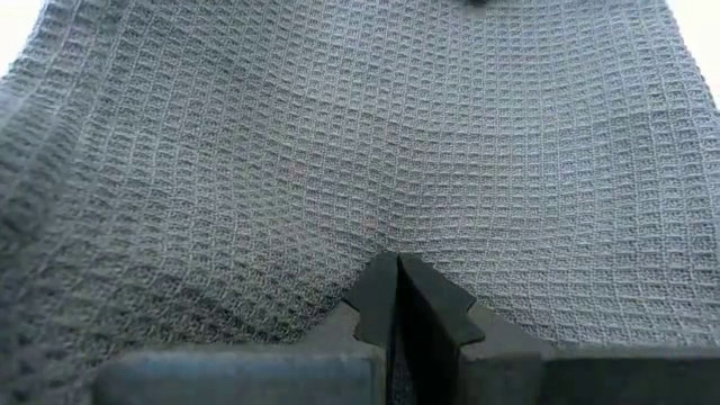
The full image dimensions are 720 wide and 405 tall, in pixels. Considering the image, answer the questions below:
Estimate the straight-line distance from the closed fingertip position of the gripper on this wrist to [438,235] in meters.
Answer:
0.034

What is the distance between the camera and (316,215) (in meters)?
0.131

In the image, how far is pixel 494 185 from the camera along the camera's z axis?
144 millimetres

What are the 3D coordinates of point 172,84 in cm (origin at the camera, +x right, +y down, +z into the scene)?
(-6.6, -4.2, 12.5)

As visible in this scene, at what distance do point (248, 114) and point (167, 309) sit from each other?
0.239 feet

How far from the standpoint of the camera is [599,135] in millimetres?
150

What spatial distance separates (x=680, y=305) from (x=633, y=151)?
0.059 m

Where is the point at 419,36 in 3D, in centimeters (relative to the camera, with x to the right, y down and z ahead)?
(2.4, -7.2, 15.4)

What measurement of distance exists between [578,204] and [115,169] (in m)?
0.165

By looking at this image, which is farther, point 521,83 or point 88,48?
point 521,83

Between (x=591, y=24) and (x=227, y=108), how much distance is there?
0.159m

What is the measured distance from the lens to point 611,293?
0.127 m

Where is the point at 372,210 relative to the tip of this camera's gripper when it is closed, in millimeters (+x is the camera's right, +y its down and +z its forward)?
(-6, -17, 27)

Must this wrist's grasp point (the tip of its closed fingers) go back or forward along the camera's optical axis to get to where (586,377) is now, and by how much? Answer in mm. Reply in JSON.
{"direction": "back", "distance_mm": 75}

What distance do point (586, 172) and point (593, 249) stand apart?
0.105ft

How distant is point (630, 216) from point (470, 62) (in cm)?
8.8

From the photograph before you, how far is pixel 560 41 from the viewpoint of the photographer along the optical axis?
0.162 m

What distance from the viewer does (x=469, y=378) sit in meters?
0.054

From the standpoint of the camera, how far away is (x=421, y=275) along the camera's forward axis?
0.290ft

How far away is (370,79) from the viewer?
15.0 centimetres

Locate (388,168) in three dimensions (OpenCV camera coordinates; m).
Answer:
(0.010, -0.015, 0.143)

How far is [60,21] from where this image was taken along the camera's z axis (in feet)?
0.372

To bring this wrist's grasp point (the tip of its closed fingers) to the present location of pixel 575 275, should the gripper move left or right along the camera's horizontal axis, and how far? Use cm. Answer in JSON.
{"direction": "right", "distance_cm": 6.7}
